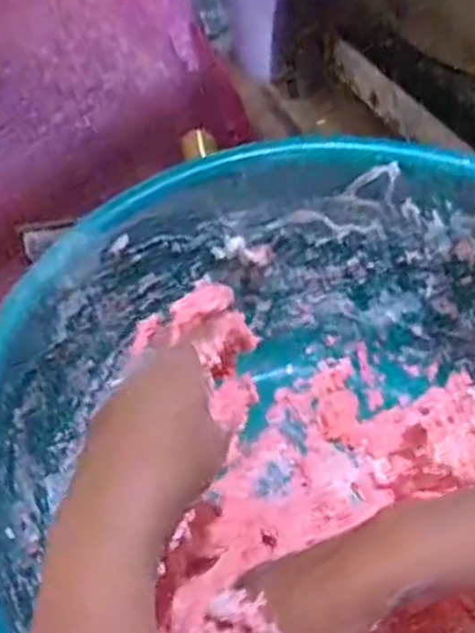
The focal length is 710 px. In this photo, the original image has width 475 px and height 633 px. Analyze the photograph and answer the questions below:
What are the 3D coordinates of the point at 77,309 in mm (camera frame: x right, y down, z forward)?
(-106, -1, 487)

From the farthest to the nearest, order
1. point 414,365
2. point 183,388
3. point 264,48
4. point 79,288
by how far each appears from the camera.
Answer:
1. point 264,48
2. point 414,365
3. point 79,288
4. point 183,388

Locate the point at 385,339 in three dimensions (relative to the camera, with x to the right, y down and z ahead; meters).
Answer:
(0.123, 0.023, 0.601)

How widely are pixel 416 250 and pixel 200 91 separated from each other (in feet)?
1.185

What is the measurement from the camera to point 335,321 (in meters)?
0.603

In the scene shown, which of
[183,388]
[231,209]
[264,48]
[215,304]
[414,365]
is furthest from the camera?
[264,48]

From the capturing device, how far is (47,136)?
0.753 meters

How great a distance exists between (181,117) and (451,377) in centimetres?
40.7

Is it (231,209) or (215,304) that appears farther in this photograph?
(231,209)

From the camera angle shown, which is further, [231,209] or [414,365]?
[414,365]

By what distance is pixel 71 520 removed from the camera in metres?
0.329

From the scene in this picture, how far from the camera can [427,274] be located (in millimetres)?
559

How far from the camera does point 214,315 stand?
0.414 meters

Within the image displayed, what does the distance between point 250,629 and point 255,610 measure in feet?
0.050

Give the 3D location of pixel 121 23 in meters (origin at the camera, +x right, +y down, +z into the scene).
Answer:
(-0.110, -0.265, 0.771)

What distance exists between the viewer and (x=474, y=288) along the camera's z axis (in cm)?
53.9

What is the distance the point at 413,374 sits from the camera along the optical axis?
0.602 m

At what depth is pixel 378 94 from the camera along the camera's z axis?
0.749 metres

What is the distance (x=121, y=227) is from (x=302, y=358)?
0.662ft

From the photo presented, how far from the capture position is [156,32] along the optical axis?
2.588ft

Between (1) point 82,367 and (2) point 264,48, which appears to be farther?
(2) point 264,48

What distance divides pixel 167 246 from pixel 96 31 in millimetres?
331

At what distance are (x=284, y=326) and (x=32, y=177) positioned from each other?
31.0 centimetres
